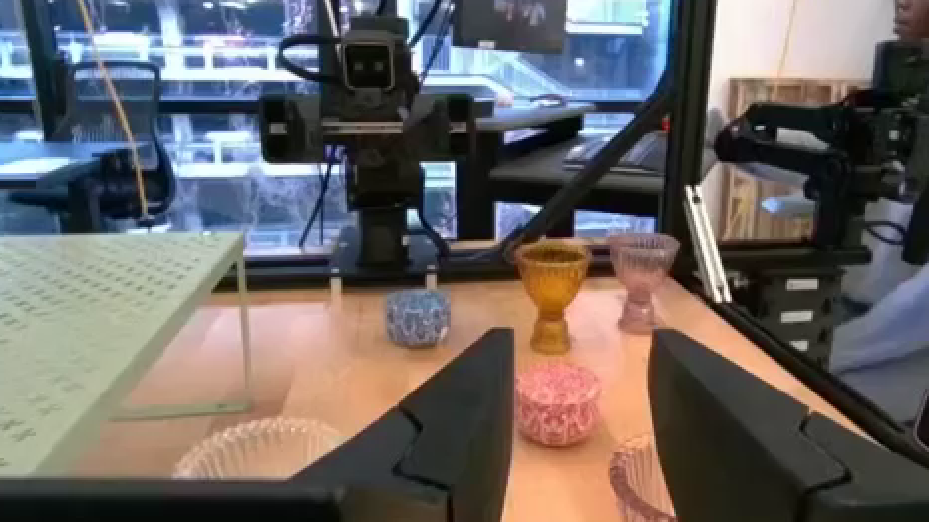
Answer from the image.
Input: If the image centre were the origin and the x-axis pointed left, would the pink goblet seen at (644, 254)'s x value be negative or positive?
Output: Negative
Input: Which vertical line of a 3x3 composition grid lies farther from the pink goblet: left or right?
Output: Left
